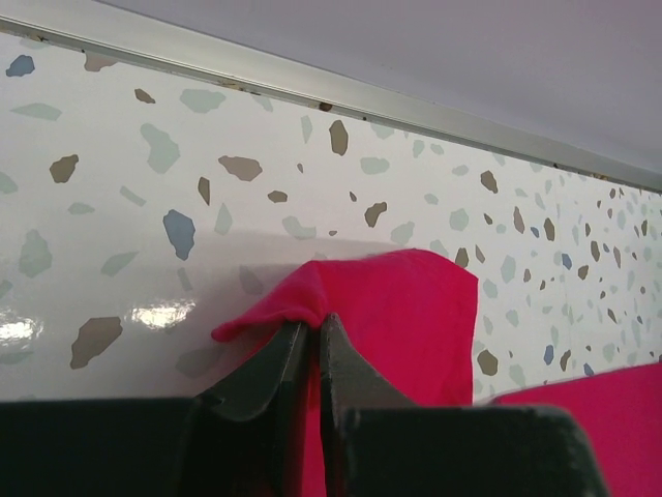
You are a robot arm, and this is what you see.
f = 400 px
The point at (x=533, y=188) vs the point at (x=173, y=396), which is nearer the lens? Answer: point at (x=173, y=396)
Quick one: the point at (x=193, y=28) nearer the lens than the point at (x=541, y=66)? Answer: yep
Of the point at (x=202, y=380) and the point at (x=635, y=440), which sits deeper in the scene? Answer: point at (x=635, y=440)
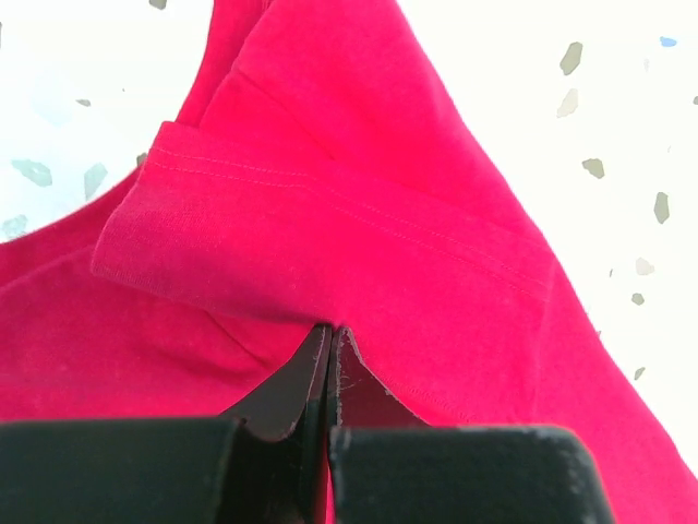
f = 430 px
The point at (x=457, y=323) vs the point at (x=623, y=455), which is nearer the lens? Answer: point at (x=457, y=323)
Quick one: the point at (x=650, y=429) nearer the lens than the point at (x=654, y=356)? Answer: yep
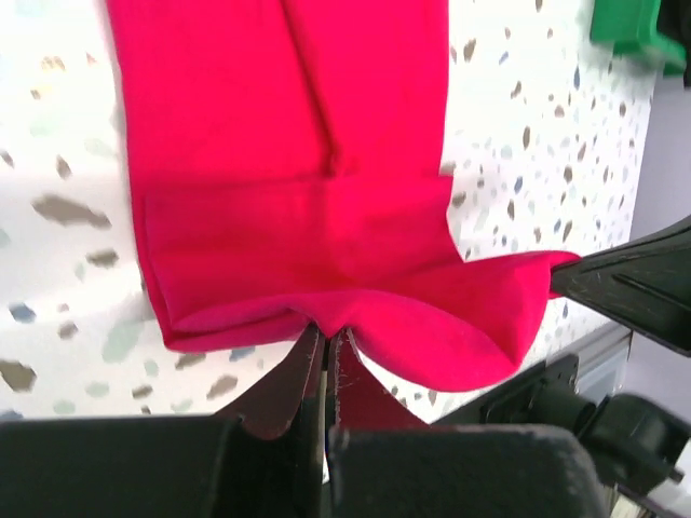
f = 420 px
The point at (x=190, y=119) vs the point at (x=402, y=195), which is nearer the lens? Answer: point at (x=190, y=119)
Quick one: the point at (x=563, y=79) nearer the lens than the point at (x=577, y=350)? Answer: yep
